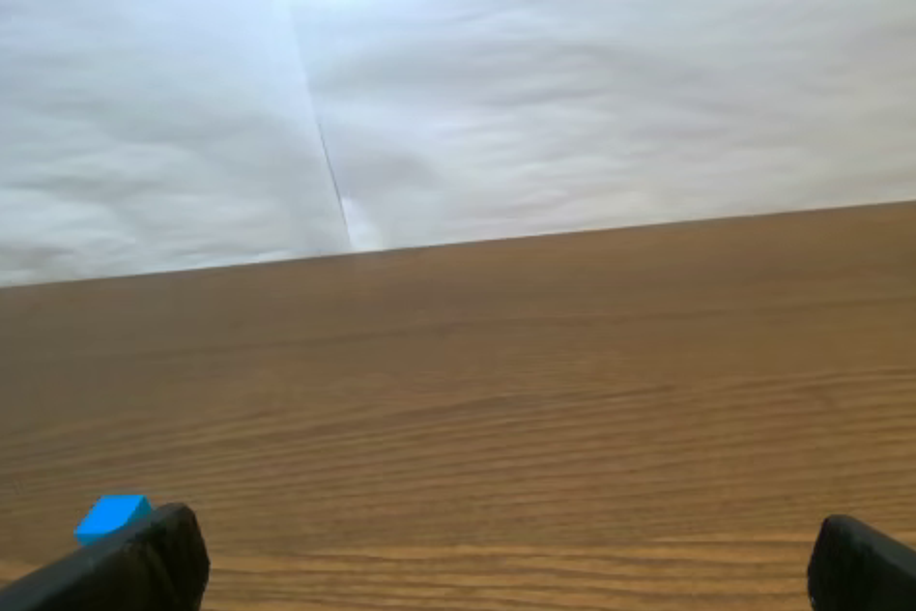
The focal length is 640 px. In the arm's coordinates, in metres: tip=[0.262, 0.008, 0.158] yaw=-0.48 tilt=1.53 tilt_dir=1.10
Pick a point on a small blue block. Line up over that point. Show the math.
Small blue block: pixel (116, 509)
Where the gripper would land: below the image
Gap right in the image: about -0.232 m
Gap up in the image: about 0.175 m
Image right, in the arm's axes = (cos(yaw), sin(yaw)) = (cos(-0.48), sin(-0.48)) = (0.887, -0.462)
Image up, in the arm's axes = (-sin(yaw), cos(yaw)) = (0.462, 0.887)
Move = gap right * image right + gap up * image up = -0.232 * (0.887, -0.462) + 0.175 * (0.462, 0.887) = (-0.125, 0.262) m
Target = tip + move = (0.262, 0.008) + (-0.125, 0.262) = (0.137, 0.270) m
Length of the move = sqrt((-0.125)^2 + 0.262^2) = 0.290 m
Lined up to begin with (within 0.02 m)? 0.290 >= 0.02, so no
